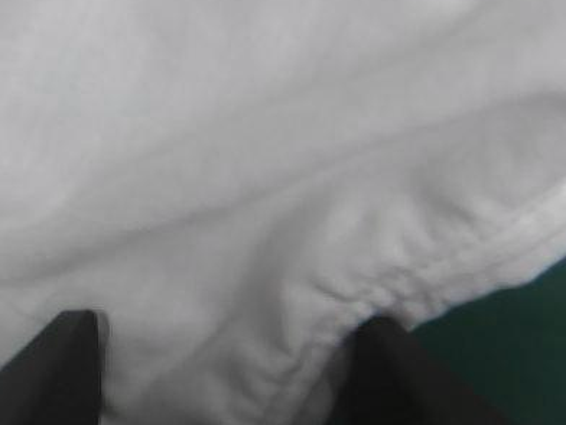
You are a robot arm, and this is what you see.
Question: Estimate the true distance between the bunched hem located at x=392, y=282 and the surface at x=220, y=417.
Answer: 0.036 m

Question: The bunched hem located at x=392, y=282: more than 0.3 m from the lens or not?
Answer: nope

Question: Range to the surface at x=220, y=417?
Answer: 0.118 m

